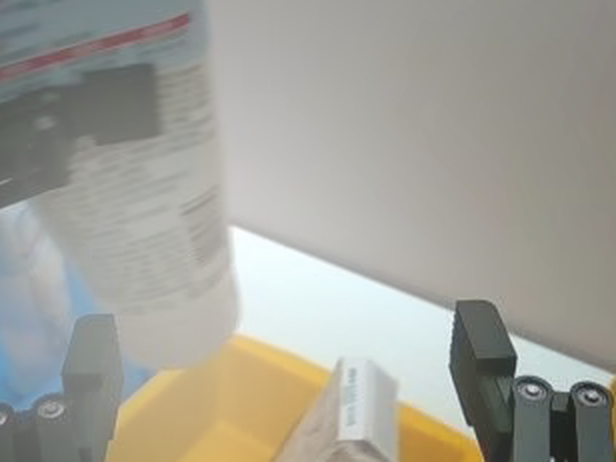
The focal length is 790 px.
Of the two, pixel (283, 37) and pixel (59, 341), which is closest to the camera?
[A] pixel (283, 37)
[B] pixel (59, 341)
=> [B] pixel (59, 341)
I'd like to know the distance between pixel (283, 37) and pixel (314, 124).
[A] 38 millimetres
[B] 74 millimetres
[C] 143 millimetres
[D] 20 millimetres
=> [B] 74 millimetres
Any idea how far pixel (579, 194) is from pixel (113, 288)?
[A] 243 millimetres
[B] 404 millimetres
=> [B] 404 millimetres
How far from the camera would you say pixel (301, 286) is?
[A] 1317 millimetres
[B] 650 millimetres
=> [B] 650 millimetres
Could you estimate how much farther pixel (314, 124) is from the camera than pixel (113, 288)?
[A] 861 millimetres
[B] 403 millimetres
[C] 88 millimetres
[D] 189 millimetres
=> [B] 403 millimetres
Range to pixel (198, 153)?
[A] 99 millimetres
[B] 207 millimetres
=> [B] 207 millimetres
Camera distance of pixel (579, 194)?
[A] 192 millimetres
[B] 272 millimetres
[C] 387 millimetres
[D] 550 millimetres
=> [D] 550 millimetres
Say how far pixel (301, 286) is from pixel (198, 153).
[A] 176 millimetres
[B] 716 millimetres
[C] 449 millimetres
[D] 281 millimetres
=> [C] 449 millimetres
